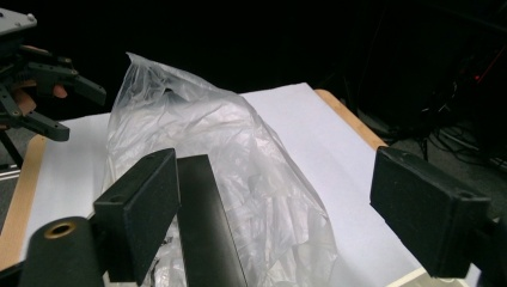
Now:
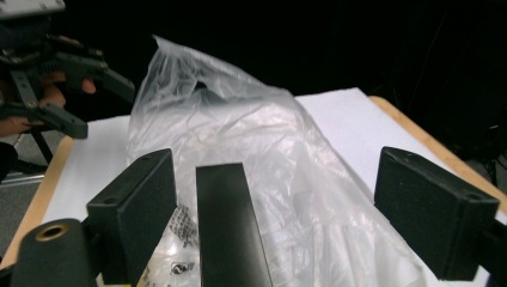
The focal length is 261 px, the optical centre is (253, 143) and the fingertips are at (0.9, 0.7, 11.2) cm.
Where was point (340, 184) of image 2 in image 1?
[279, 168]
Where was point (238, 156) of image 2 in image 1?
[203, 148]
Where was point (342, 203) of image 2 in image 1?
[281, 181]
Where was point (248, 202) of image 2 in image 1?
[213, 186]
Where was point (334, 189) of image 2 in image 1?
[275, 171]
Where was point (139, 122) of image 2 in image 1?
[116, 124]
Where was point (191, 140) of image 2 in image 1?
[162, 136]
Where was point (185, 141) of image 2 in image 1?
[157, 137]
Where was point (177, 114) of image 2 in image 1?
[149, 115]
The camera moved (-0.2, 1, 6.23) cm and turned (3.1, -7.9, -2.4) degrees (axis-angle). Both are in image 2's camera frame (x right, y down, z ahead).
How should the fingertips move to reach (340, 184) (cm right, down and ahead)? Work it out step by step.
In image 1: (279, 168)
Lens distortion: small
Without the rotation = (279, 168) rotated by (-3.1, 7.9, 2.4) degrees = (315, 185)
Shift in x = 315 - 340 = -25 px
Pixels from centre = 315 - 253 = 62 px
Depth = (focal length * move right - pixels from centre * move ahead) / shift = (261 * (-0.2) - 62 * 6.23) / (-25) = (-52.2 - 386.26) / (-25) = -438.46 / (-25) = 17.5 cm
Right of the camera = (x - centre x) * depth / focal length = (340 - 253) * 17.5 / 261 = 5.8 cm
Down from the camera = (y - centre y) * depth / focal length = (184 - 143) * 17.5 / 261 = 2.7 cm
Offset = (right, down, depth) - fingertips = (5.8, 2.7, 17.5) - (0.9, 0.7, 11.2) = (4.9, 2.0, 6.3) cm
Between the fingers? no
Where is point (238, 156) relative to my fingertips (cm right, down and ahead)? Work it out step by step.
In image 1: (203, 148)
Lens distortion: small
Without the rotation = (203, 148) rotated by (-3.1, 7.9, 2.4) degrees = (239, 161)
Shift in y = 161 - 156 = 5 px, too small to triangulate
Estimated depth: about 32.8 cm
Right of the camera = (x - centre x) * depth / focal length = (238 - 253) * 32.8 / 261 = -1.9 cm
Down from the camera = (y - centre y) * depth / focal length = (156 - 143) * 32.8 / 261 = 1.6 cm
Offset = (right, down, depth) - fingertips = (-1.9, 1.6, 32.8) - (0.9, 0.7, 11.2) = (-2.8, 0.9, 21.6) cm
Between the fingers? no
